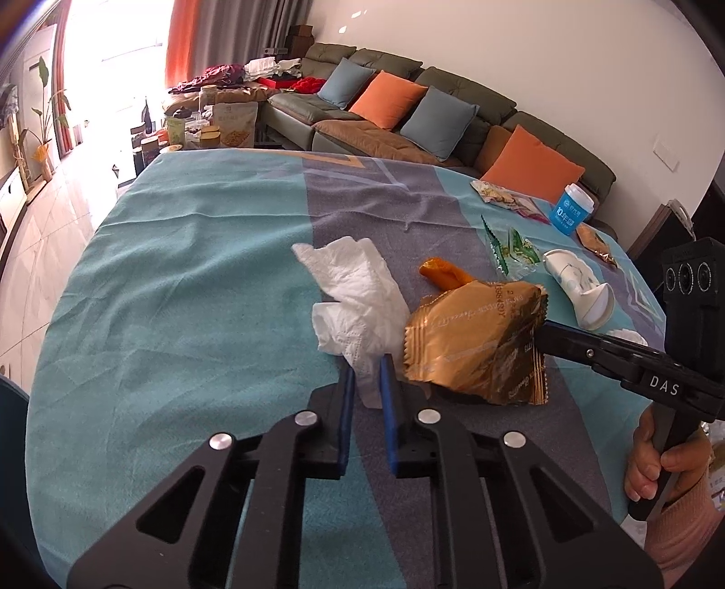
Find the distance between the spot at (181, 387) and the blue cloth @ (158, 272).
7.4 centimeters
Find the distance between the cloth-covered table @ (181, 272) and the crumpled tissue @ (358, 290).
10.5 centimeters
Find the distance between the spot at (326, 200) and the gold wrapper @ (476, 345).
16.3 centimeters
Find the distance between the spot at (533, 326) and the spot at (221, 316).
16.4 centimeters
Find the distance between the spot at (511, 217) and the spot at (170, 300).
35.7 centimeters
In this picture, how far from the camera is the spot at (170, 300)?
12.4 centimeters
